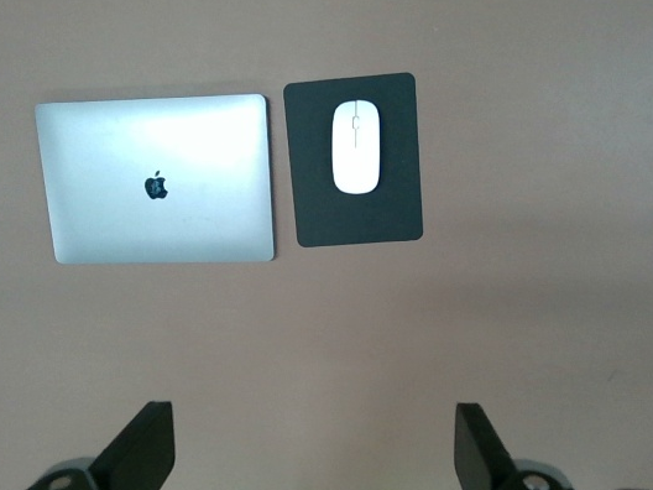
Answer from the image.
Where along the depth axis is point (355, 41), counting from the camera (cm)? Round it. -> 58 cm
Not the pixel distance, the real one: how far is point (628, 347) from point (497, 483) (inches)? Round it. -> 25 in
